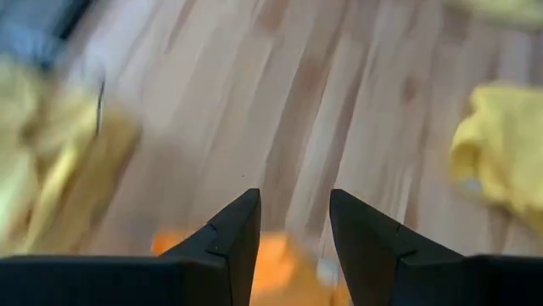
**Placing a thin print of this photo face up on a lightbox and looking down, which side would the yellow towel at <501, 157> appear on: left or right?**
Right.

**Suppose a robot must pull the yellow towel at <501, 157>, not push it, so it ends up further off-centre in the image. Which side of the yellow towel at <501, 157> should the gripper hold, left or right?**
Right.

